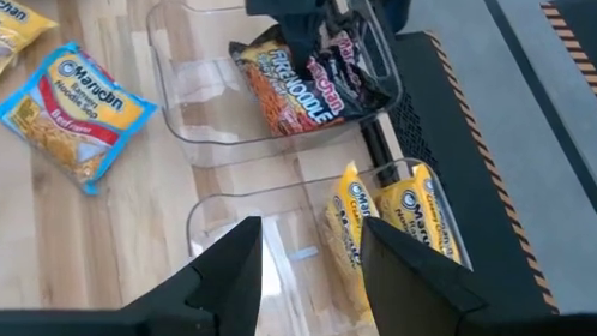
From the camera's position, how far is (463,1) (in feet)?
6.110

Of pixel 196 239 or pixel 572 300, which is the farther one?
pixel 572 300

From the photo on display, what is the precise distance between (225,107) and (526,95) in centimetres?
167.5

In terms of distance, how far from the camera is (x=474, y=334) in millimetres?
55

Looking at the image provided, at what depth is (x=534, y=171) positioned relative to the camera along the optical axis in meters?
1.610

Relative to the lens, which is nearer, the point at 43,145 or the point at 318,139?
the point at 43,145

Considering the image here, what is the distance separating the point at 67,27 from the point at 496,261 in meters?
1.472

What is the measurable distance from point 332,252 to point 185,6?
392mm

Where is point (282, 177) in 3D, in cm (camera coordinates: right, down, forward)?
(-2.1, 1.1, 48.3)

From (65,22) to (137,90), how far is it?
137mm

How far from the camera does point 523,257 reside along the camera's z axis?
1.448m

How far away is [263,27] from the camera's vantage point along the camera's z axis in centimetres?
55.4

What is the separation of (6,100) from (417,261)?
0.507 meters

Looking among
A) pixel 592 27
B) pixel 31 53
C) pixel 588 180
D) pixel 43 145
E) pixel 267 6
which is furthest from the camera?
pixel 592 27

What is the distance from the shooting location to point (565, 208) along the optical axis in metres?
1.583

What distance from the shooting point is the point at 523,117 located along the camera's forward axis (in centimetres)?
169.6

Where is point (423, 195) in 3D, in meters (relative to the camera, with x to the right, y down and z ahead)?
(0.125, 0.027, 0.394)

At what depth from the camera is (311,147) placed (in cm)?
50.7

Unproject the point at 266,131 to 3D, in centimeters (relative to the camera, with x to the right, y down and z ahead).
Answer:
(-4.2, -4.7, 49.9)

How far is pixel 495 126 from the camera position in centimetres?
164.7

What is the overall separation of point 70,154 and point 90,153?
0.070 ft

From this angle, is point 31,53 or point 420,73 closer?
point 31,53

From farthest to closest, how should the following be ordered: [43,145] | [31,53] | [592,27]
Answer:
[592,27] → [31,53] → [43,145]
